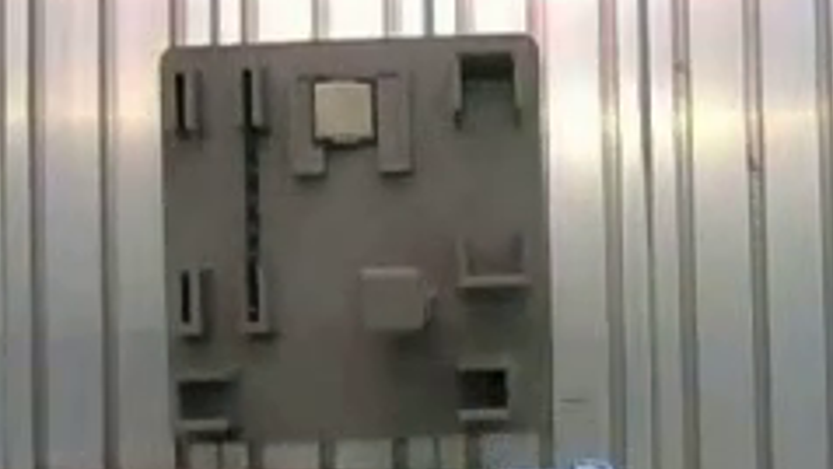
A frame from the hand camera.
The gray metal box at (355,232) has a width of 0.205 m.
